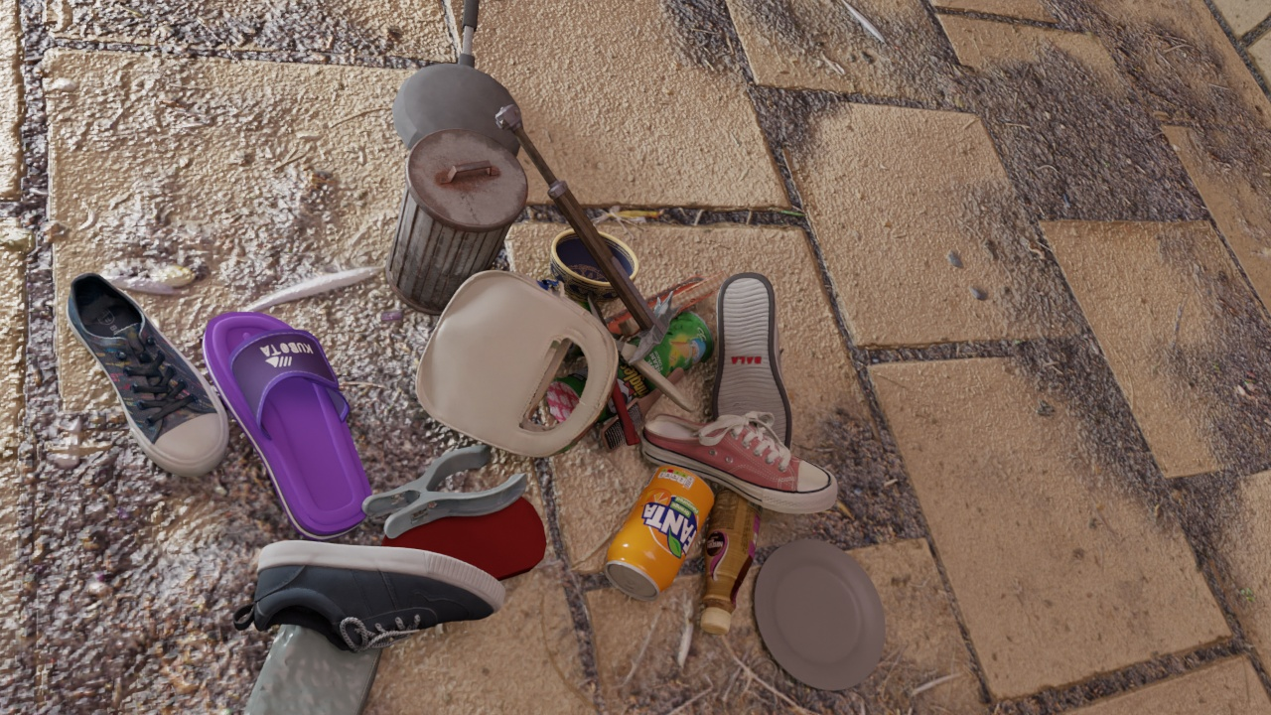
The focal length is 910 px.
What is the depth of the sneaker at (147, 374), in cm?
90.4
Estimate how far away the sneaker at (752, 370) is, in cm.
117.2
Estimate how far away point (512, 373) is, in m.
0.96
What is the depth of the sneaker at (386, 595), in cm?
83.5
